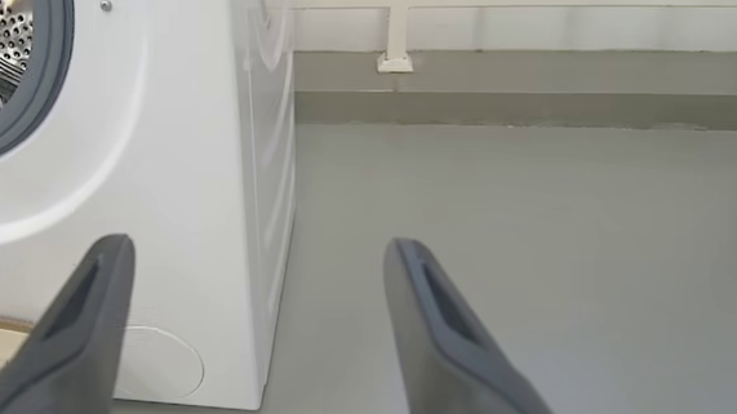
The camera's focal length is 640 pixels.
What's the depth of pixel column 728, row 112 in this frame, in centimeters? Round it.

122 centimeters

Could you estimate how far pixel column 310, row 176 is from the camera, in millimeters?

1050 millimeters

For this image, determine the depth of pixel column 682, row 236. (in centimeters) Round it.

95 centimeters

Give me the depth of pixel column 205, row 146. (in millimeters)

464 millimeters

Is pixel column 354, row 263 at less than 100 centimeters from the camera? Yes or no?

yes

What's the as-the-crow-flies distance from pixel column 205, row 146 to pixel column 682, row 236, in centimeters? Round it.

72 centimeters

